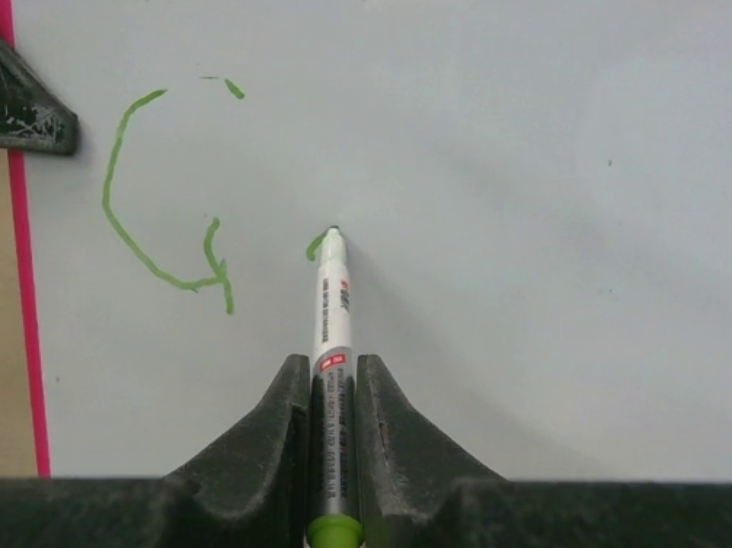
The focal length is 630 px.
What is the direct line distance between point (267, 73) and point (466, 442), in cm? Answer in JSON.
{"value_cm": 15.6}
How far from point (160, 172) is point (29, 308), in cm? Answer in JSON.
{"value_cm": 8.0}
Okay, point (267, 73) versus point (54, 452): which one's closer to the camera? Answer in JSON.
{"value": "point (267, 73)"}
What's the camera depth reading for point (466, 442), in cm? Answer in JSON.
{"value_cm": 24.9}
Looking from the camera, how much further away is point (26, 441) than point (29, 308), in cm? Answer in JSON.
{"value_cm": 11.5}
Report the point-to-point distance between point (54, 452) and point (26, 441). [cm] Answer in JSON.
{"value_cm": 11.7}
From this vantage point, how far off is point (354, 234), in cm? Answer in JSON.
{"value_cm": 22.5}
